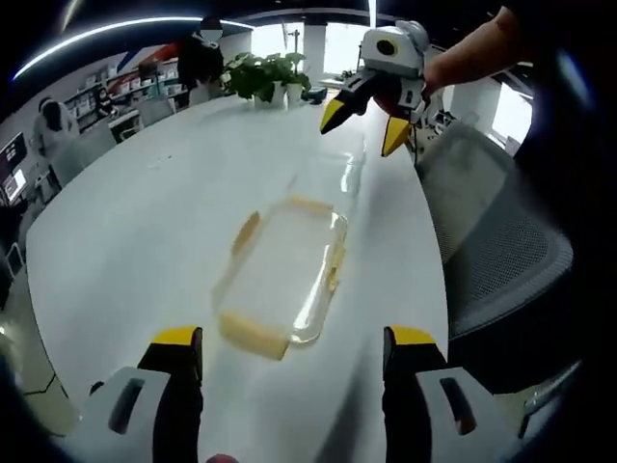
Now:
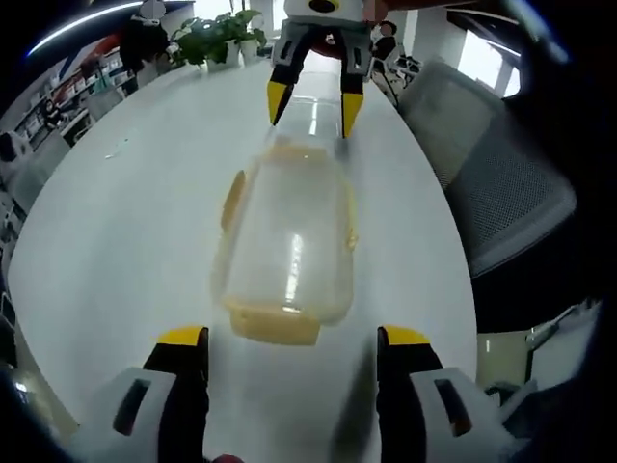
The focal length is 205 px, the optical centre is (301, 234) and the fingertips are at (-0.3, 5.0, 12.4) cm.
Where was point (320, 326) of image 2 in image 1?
[288, 346]
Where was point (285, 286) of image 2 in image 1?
[271, 310]
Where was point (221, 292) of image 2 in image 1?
[218, 306]
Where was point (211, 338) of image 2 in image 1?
[205, 340]
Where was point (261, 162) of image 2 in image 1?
[276, 208]
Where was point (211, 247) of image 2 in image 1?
[220, 266]
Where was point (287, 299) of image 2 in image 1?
[270, 320]
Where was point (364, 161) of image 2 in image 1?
[368, 218]
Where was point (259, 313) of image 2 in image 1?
[246, 328]
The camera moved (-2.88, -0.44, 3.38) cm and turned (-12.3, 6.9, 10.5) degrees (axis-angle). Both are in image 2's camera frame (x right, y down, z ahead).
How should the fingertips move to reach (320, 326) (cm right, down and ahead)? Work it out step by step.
Same point in image 1: (288, 346)
Lens distortion: significant, but it mostly cancels in the depth
Corrected for the turn = (288, 346) rotated by (12.3, -6.9, -10.5) degrees = (281, 298)
Disparity in x = 281 − 320 = -39 px
Pixels from centre = 281 − 301 = -20 px
Depth = (focal length × move right − pixels from centre × move ahead) / disparity = (205 × (-2.88) − (-20) × 3.38) / (-39) = (-590.4 − (-67.6)) / (-39) = -522.8 / (-39) = 13.4 cm
Right of the camera ≈ 1.3 cm
Down from the camera ≈ 6.5 cm
From the fingertips = (right, down, depth) − fingertips = (1.3, 6.5, 13.4) − (-0.3, 5.0, 12.4) = (1.6, 1.5, 1.0) cm
Would closing now pinch that exact spot? maybe
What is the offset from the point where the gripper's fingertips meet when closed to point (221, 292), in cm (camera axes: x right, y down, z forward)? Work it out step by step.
Same point in image 1: (218, 306)
Lens distortion: too large to triangulate
Depth by eye ≈ 14.9 cm
Right of the camera ≈ -6.4 cm
Down from the camera ≈ 4.7 cm
From the fingertips = (right, down, depth) − fingertips = (-6.4, 4.7, 14.9) − (-0.3, 5.0, 12.4) = (-6.1, -0.3, 2.5) cm
Would closing now pinch that exact spot? no
